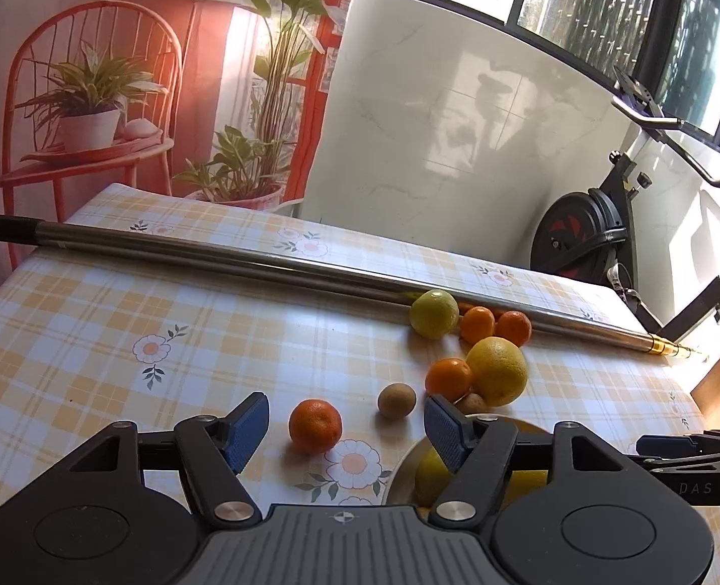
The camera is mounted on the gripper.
the point at (222, 92) camera distance: 80 centimetres.
range the large yellow citrus @ (498, 370) to the long metal pole @ (251, 263): 25 centimetres.
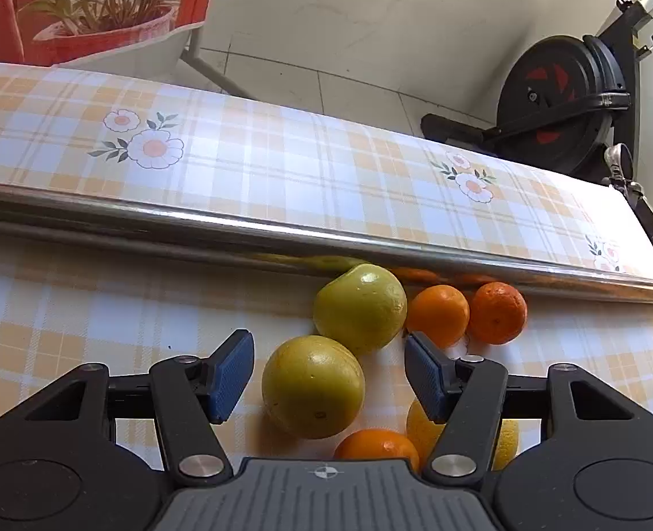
the shiny metal tube @ (164, 227) camera distance: 21 centimetres.
range the smooth yellow-green citrus @ (313, 387) to the point at (185, 144): 20 centimetres.
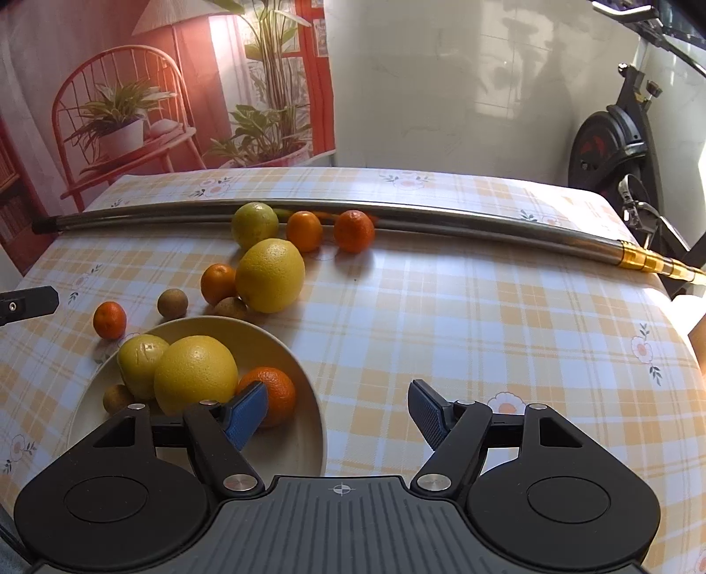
the checked tablecloth @ (486, 309) camera distance: 26 centimetres.
range the point at (201, 540) to the small brown fruit @ (116, 398): 21 centimetres.
